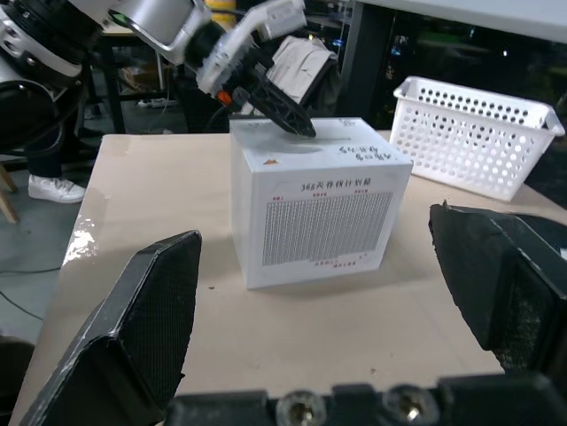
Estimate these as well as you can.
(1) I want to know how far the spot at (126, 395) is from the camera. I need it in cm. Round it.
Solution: I'd estimate 6cm.
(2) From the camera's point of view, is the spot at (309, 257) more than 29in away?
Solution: nope
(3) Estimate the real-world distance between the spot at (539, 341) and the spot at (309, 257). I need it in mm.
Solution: Close to 306mm.
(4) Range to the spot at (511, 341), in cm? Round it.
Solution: Looks like 7cm.
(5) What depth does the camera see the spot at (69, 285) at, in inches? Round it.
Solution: 14in or so.
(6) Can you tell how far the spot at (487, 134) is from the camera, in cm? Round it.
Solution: Around 53cm.
